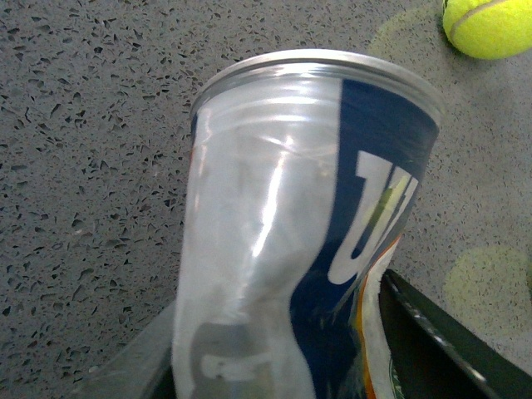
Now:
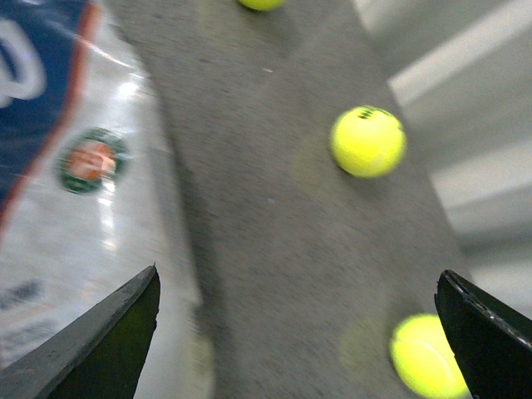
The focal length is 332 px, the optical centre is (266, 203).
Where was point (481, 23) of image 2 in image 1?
out of view
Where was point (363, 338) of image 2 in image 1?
out of view
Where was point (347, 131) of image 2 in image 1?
out of view
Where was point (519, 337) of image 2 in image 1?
on the gripper
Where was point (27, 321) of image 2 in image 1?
out of view
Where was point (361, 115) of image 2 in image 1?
out of view
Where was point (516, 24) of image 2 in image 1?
out of view
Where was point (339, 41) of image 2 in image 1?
out of view
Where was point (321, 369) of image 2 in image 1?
out of view
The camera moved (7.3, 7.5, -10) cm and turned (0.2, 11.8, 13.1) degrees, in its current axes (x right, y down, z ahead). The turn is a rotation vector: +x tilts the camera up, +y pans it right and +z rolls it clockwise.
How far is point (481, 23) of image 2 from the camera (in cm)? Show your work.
In image 1: out of view, so can't triangulate
Depth ≈ 38.9 cm
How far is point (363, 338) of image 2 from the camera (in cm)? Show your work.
In image 1: out of view, so can't triangulate
Depth ≈ 29.7 cm
